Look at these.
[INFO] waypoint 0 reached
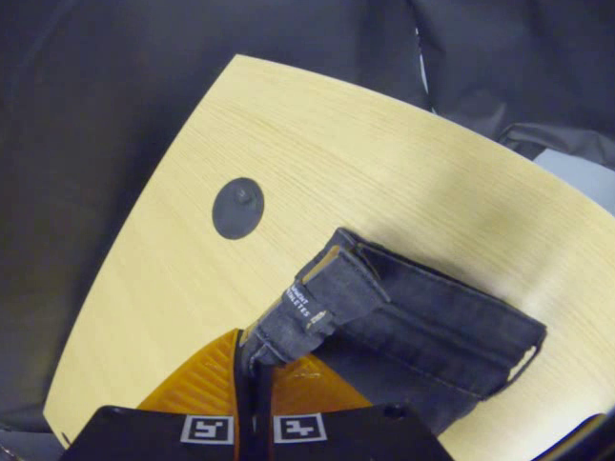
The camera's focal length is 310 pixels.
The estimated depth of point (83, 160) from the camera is twenty-five centimetres.
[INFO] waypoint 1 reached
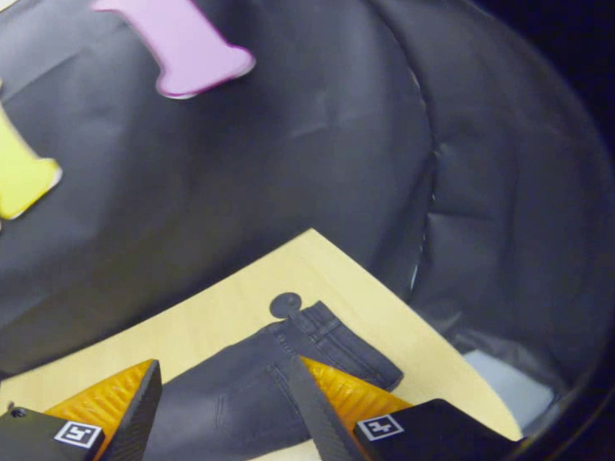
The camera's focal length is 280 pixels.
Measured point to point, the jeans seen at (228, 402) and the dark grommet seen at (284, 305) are twenty centimetres apart.
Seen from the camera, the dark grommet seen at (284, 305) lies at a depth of forty-two centimetres.
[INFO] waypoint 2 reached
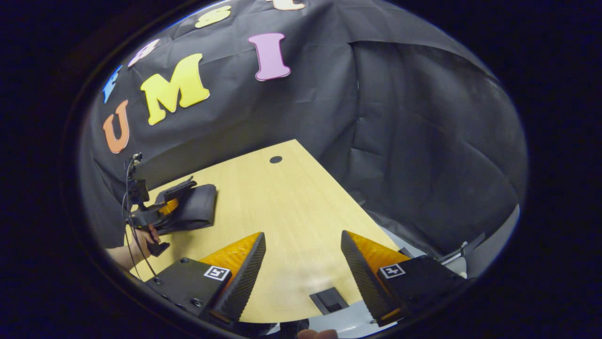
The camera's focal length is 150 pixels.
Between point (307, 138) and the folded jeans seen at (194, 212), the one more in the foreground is the folded jeans seen at (194, 212).
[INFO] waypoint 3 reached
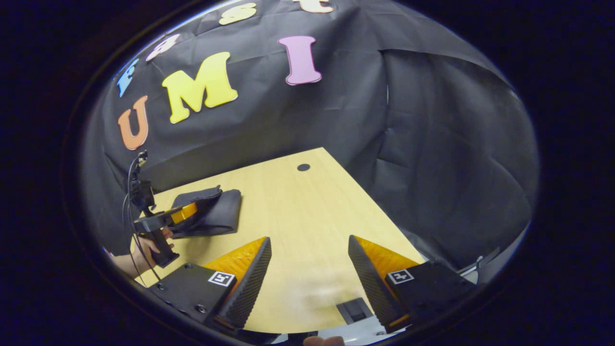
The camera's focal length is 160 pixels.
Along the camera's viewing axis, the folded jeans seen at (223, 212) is forty-two centimetres out.
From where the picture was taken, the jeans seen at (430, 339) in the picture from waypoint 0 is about sixteen centimetres away.
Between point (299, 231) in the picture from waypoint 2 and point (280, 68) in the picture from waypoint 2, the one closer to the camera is point (299, 231) in the picture from waypoint 2.
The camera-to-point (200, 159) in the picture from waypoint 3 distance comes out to sixty-five centimetres.
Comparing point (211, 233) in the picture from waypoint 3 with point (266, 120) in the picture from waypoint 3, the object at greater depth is point (266, 120) in the picture from waypoint 3.
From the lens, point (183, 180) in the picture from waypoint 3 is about sixty-nine centimetres away.
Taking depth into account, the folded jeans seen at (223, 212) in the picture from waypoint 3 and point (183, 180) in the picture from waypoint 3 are fifty-five centimetres apart.
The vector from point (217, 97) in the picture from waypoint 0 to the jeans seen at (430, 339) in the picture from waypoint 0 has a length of thirty-one centimetres.
